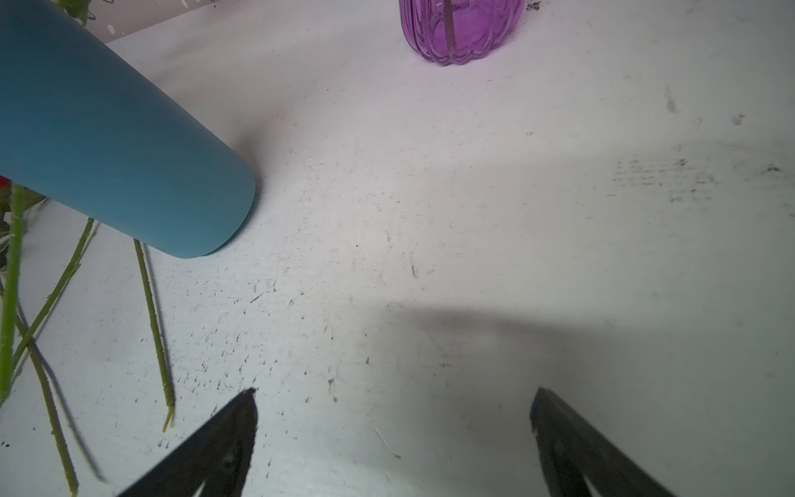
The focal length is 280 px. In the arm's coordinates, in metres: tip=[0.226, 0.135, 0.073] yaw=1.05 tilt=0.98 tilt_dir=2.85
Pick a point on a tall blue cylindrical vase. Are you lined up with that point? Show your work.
Tall blue cylindrical vase: at (100, 143)
Spot straight below the gripper: (431, 402)
Offset right in the picture ≈ -0.158 m
Offset up in the picture ≈ 0.121 m
Picture right, in the arm's axes = (cos(yaw), sin(yaw)) = (cos(1.05), sin(1.05)) = (0.498, 0.867)
Picture up, in the arm's axes = (-sin(yaw), cos(yaw)) = (-0.867, 0.498)
Move = offset right × picture right + offset up × picture up = -0.158 × (0.498, 0.867) + 0.121 × (-0.867, 0.498) = (-0.184, -0.077) m
Goal = tip + move = (0.226, 0.135) + (-0.184, -0.077) = (0.042, 0.058) m
Length of the move = √((-0.184)² + (-0.077)²) = 0.199 m
Lined up (within 0.02 m)? 0.199 ≥ 0.02, so no
